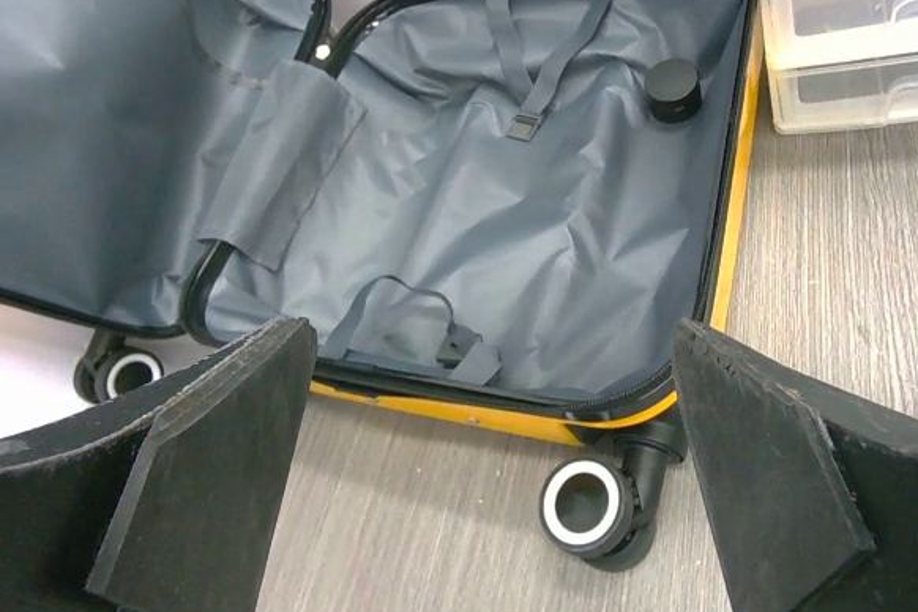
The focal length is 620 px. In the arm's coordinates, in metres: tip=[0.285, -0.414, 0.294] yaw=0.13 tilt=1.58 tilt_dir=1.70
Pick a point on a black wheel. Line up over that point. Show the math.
Black wheel: at (636, 544)
Spot straight below the gripper: (702, 580)
Offset right in the picture ≈ -0.031 m
Offset up in the picture ≈ 0.018 m
Picture right, in the arm's axes = (cos(yaw), sin(yaw)) = (cos(0.13), sin(0.13)) = (0.992, 0.130)
Picture up, in the arm's axes = (-sin(yaw), cos(yaw)) = (-0.130, 0.992)
Move = offset right * picture right + offset up * picture up = -0.031 * (0.992, 0.130) + 0.018 * (-0.130, 0.992) = (-0.033, 0.014) m
New position = tip + move = (0.285, -0.414) + (-0.033, 0.014) = (0.252, -0.400) m
Distance to move = sqrt((-0.033)^2 + 0.014^2) = 0.036 m
Lined up before the move (within 0.02 m)? 0.036 >= 0.02, so no
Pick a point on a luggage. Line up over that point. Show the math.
Luggage: at (450, 182)
Spot straight below the gripper: (702, 580)
Offset right in the picture ≈ -0.154 m
Offset up in the picture ≈ 0.345 m
Picture right, in the arm's axes = (cos(yaw), sin(yaw)) = (cos(0.13), sin(0.13)) = (0.992, 0.130)
Picture up, in the arm's axes = (-sin(yaw), cos(yaw)) = (-0.130, 0.992)
Move = offset right * picture right + offset up * picture up = -0.154 * (0.992, 0.130) + 0.345 * (-0.130, 0.992) = (-0.198, 0.322) m
New position = tip + move = (0.285, -0.414) + (-0.198, 0.322) = (0.087, -0.092) m
Distance to move = sqrt((-0.198)^2 + 0.322^2) = 0.378 m
Lined up before the move (within 0.02 m)? 0.378 >= 0.02, so no
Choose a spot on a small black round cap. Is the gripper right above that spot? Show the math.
Small black round cap: at (671, 81)
Spot straight below the gripper: (702, 580)
Offset right in the picture ≈ 0.059 m, after correcting for the viewing angle (in raw pixels, the point is left of the landing spot)
Offset up in the picture ≈ 0.374 m
Picture right, in the arm's axes = (cos(yaw), sin(yaw)) = (cos(0.13), sin(0.13)) = (0.992, 0.130)
Picture up, in the arm's axes = (-sin(yaw), cos(yaw)) = (-0.130, 0.992)
Move = offset right * picture right + offset up * picture up = 0.059 * (0.992, 0.130) + 0.374 * (-0.130, 0.992) = (0.010, 0.379) m
New position = tip + move = (0.285, -0.414) + (0.010, 0.379) = (0.295, -0.035) m
Distance to move = sqrt(0.010^2 + 0.379^2) = 0.379 m
Lined up (within 0.02 m)? 0.379 >= 0.02, so no
